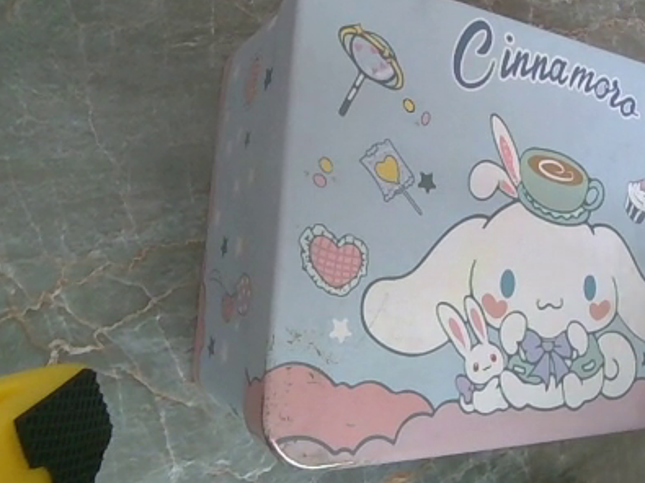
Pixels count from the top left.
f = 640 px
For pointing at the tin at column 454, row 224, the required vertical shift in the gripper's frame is down.
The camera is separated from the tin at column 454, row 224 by 0.181 m.
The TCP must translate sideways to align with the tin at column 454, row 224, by 0.009 m to the right.
